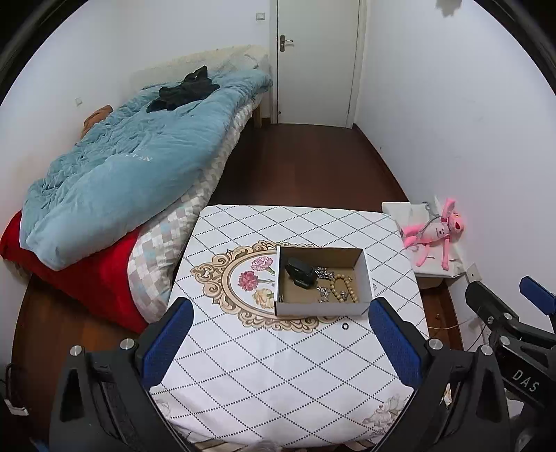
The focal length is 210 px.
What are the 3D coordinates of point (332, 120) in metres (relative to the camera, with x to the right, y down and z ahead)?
(0.592, -1.317, 2.112)

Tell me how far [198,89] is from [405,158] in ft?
4.951

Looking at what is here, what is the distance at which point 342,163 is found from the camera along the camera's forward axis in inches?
63.68

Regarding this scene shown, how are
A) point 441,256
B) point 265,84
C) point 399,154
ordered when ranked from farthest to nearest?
point 265,84 → point 399,154 → point 441,256

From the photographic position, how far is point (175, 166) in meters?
0.532

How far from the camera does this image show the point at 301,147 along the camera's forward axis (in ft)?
5.822

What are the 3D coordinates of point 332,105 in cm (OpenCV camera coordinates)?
(56.7, -142.6, 196.9)

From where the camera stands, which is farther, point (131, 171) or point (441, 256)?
point (441, 256)

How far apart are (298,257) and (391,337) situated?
14.15 inches

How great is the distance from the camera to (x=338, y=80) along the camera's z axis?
172.3cm

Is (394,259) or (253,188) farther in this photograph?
(253,188)

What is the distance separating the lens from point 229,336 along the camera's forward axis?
36.7 cm

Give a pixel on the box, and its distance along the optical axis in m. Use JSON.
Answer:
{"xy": [321, 307], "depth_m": 0.357}

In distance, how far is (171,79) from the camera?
1.556 m

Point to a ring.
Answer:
(344, 325)

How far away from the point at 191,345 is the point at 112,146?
3.776 ft

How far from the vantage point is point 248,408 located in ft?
0.910

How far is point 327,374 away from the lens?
0.319 m

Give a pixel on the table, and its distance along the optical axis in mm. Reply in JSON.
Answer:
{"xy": [278, 382], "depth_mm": 312}

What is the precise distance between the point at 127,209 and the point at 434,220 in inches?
45.62
